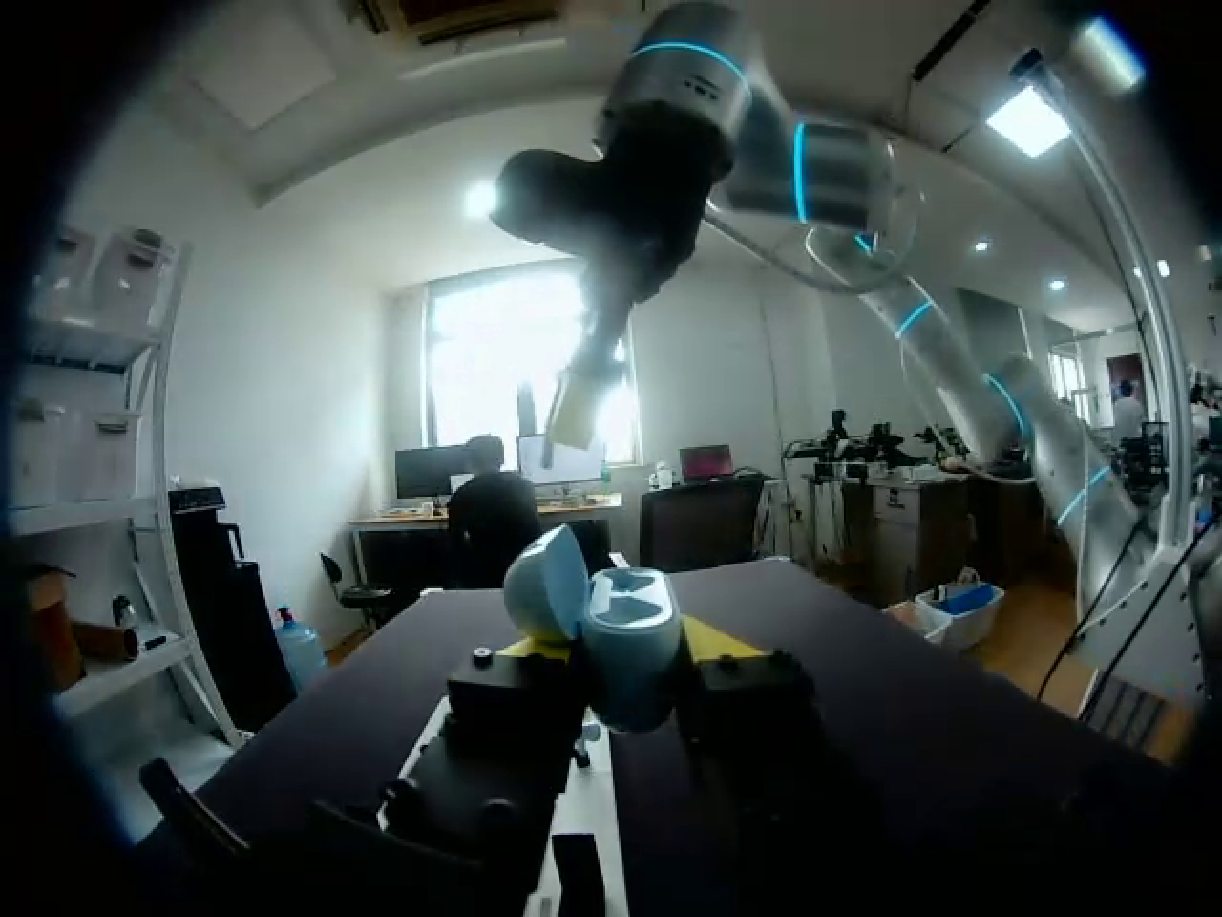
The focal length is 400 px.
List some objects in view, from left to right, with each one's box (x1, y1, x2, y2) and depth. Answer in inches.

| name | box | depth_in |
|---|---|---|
| black office chair | [321, 554, 395, 630] | 71.5 |
| wooden desk | [348, 493, 622, 581] | 79.6 |
| computer monitor | [395, 445, 468, 499] | 95.2 |
| black office chair | [640, 476, 766, 573] | 50.4 |
| computer monitor | [680, 445, 733, 481] | 98.9 |
| grey drawer cabinet | [867, 478, 970, 608] | 52.2 |
| white plastic basket | [884, 602, 951, 646] | 43.6 |

